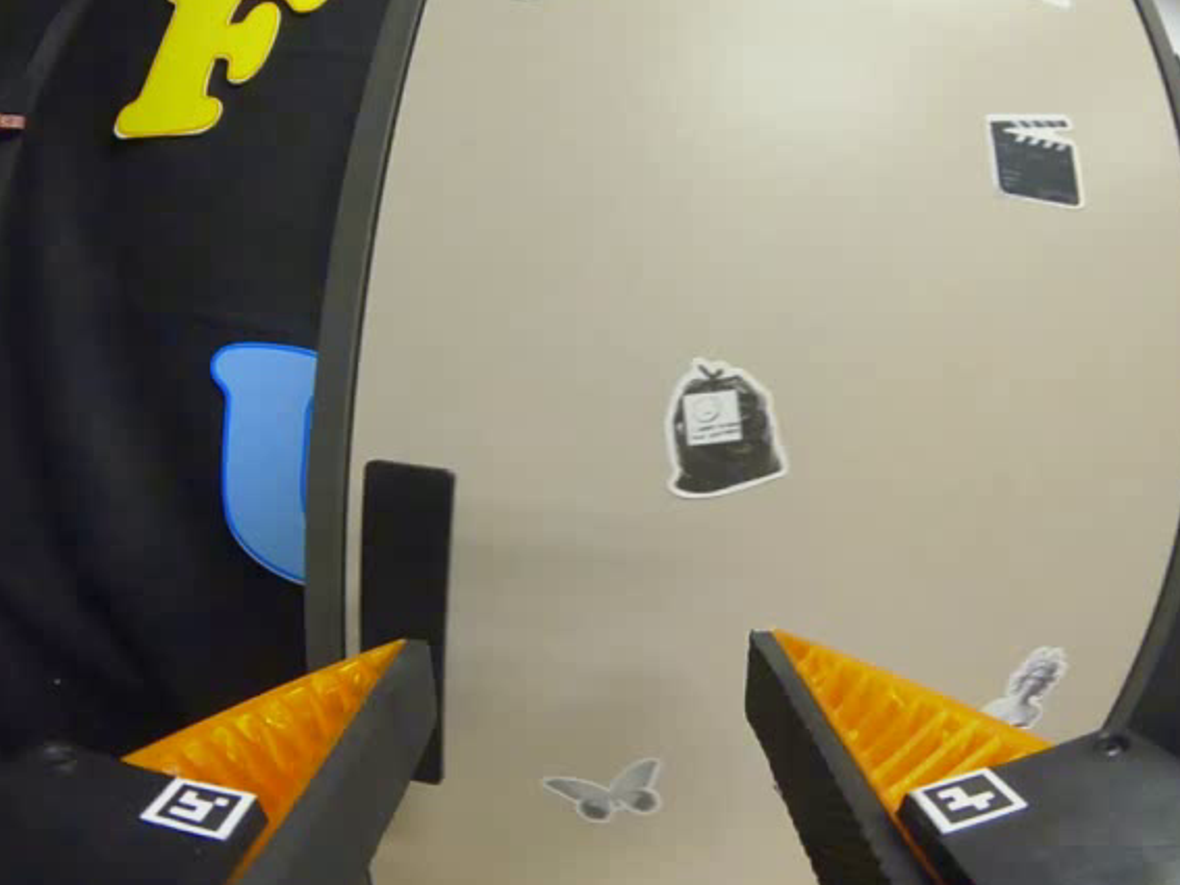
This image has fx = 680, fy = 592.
the dark bag-shaped sticker @ (729, 457) width across = 0.036 m
range to the dark bag-shaped sticker @ (729, 457) = 0.230 m
